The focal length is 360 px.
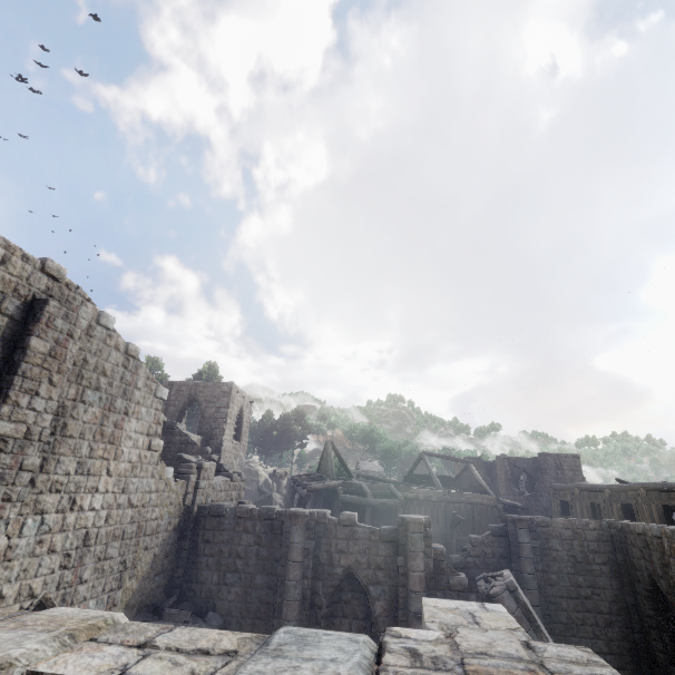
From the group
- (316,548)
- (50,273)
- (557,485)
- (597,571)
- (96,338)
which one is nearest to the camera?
(50,273)

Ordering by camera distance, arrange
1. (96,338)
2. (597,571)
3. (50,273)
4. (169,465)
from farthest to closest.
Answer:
(169,465), (597,571), (96,338), (50,273)

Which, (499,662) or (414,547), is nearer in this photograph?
(499,662)

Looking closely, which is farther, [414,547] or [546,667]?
[414,547]

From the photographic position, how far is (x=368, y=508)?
2541 centimetres

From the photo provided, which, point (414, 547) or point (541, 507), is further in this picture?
point (541, 507)

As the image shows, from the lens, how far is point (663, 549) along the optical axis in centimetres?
1399

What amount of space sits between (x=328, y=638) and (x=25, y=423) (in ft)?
31.7

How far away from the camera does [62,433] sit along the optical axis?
9.92 metres

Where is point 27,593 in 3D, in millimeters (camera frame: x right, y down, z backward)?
(-7589, 6268, -8978)

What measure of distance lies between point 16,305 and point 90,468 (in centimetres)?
513

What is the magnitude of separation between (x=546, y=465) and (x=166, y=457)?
34429mm

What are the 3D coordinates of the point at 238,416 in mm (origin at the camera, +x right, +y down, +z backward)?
(-8780, 7045, -32175)

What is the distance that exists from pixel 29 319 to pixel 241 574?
1205cm

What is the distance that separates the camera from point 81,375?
10507 millimetres

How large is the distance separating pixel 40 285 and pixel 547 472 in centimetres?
4113

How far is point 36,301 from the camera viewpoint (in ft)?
30.0

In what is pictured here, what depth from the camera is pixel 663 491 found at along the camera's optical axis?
19.4m

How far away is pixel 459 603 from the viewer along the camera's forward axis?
3.25 meters

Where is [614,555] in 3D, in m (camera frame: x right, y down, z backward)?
(13.11, 10.31, -16.83)

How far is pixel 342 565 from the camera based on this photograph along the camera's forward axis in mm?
14123

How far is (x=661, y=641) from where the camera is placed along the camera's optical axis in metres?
14.5

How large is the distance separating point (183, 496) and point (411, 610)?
997 cm
